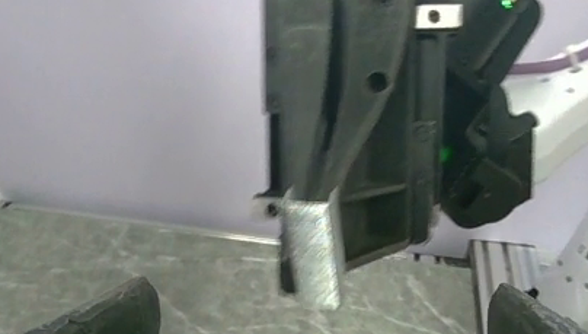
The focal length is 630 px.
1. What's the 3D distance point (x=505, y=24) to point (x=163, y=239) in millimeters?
641 millimeters
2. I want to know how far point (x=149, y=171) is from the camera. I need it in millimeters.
917 millimeters
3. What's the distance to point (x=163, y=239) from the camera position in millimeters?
871 millimeters
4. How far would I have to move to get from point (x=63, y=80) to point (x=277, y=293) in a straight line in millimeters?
400 millimeters
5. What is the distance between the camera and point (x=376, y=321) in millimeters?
748 millimeters
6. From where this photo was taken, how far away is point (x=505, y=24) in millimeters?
325 millimeters
